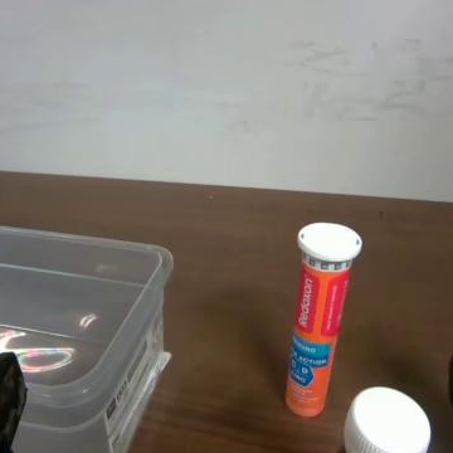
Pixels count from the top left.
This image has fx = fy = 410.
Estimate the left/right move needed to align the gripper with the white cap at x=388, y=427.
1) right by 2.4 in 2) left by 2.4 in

1

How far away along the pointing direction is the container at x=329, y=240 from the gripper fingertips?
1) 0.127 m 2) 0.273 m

1

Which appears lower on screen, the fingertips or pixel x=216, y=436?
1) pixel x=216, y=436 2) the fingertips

1

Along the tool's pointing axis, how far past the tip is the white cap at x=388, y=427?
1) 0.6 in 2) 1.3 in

2

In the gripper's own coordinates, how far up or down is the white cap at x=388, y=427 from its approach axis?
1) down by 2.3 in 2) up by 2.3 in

1

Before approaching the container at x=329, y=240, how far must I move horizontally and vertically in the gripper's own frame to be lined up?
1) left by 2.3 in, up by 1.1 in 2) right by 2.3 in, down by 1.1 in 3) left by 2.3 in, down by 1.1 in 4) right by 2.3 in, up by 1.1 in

2

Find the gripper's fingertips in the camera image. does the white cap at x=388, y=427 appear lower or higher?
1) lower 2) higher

1

